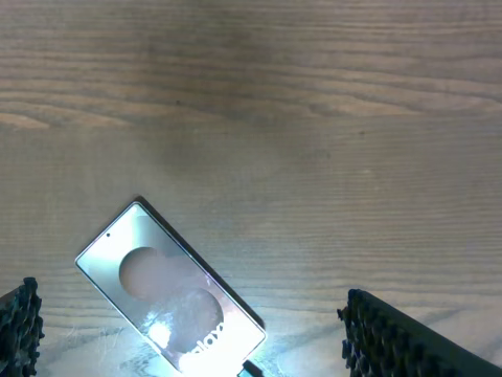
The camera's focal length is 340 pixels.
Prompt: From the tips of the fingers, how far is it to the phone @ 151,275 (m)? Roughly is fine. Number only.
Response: 0.21

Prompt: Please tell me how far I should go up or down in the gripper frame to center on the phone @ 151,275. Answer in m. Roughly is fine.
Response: 0.13 down

